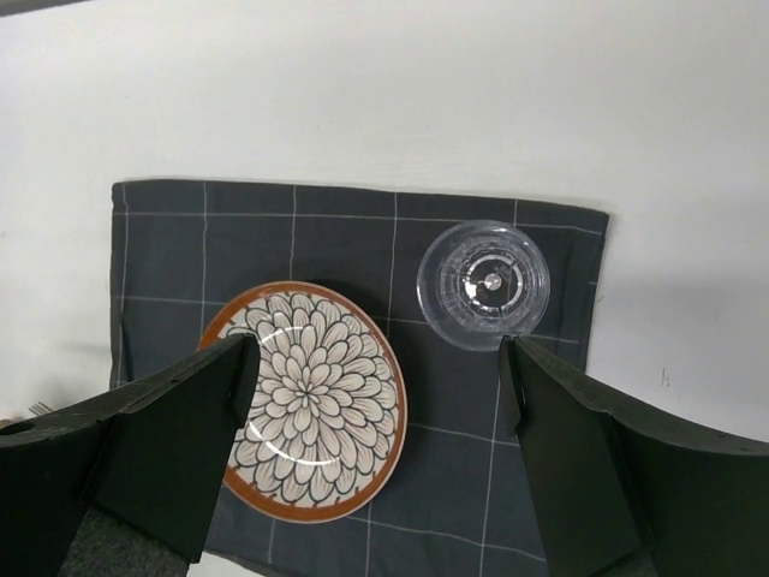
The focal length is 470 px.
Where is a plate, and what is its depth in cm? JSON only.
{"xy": [316, 450], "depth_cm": 42.4}
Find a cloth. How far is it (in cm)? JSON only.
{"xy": [196, 243], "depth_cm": 46.2}
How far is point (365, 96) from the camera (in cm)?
40.8
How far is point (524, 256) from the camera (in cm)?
34.7
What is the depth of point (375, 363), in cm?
39.8
